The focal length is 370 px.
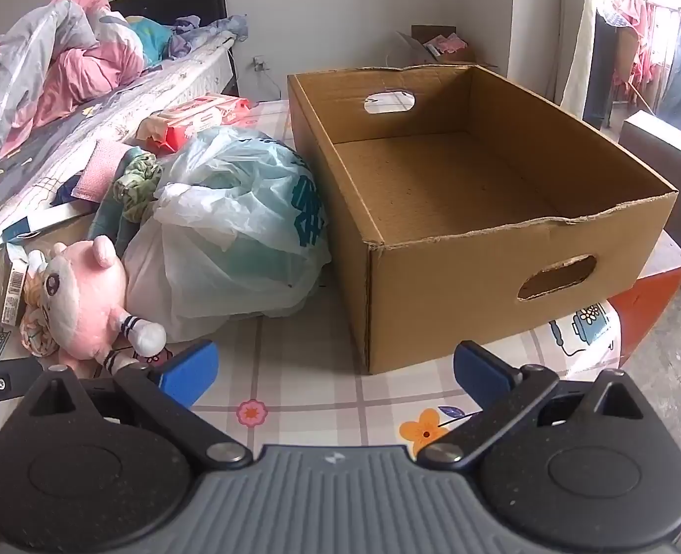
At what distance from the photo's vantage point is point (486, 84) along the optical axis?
450 millimetres

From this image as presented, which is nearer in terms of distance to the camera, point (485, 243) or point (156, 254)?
point (485, 243)

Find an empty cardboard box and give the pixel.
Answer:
(468, 213)

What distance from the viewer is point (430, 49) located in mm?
1539

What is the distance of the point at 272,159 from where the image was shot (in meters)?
0.262

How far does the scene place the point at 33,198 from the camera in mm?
368

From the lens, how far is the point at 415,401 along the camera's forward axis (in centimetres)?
23.9

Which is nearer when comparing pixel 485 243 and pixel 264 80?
pixel 485 243

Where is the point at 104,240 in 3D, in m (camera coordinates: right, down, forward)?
(-0.170, -0.024, 0.226)

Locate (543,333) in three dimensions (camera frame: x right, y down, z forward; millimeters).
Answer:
(166, 48, 269)

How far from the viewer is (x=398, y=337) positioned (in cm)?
22.9

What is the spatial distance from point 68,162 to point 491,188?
61.9 centimetres

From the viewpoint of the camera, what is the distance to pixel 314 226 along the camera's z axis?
0.256 m

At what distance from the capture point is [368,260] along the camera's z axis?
181mm

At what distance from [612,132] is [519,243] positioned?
2.377 meters

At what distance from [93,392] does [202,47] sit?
5.333 feet

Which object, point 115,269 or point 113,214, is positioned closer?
point 115,269

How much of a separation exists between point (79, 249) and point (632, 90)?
2.826 m
